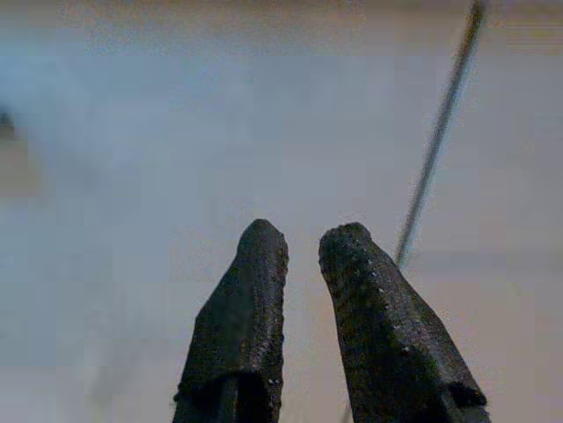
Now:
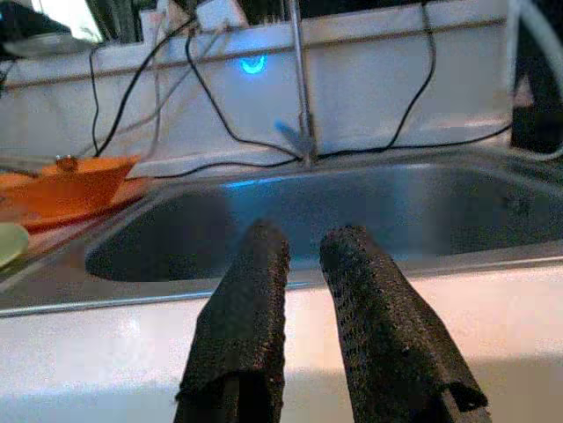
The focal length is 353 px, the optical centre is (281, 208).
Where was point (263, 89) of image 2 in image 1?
out of view
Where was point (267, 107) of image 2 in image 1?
out of view
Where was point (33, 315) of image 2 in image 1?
out of view
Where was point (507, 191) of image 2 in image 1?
out of view
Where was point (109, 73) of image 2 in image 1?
out of view
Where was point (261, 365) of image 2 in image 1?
on the gripper
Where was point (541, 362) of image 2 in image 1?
out of view
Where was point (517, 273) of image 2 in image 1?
out of view
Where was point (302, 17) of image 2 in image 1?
out of view
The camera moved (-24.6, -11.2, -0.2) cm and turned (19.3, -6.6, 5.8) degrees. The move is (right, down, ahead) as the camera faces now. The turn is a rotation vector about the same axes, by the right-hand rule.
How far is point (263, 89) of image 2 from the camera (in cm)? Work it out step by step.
Match in image 1: out of view, so can't triangulate
Depth ≈ 61.1 cm
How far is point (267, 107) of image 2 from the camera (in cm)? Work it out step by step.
Match in image 1: out of view, so can't triangulate
Depth ≈ 62.1 cm
